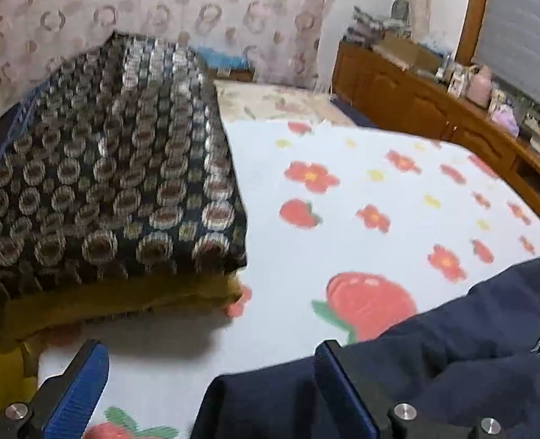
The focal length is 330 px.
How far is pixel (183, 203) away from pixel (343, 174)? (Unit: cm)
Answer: 21.6 centimeters
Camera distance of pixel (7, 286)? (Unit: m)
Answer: 0.113 meters
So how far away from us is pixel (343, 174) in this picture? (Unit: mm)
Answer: 324 millimeters
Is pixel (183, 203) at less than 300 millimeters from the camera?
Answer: yes
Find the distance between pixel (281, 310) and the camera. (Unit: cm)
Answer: 17.9 centimeters
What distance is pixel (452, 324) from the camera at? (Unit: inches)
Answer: 7.6 inches
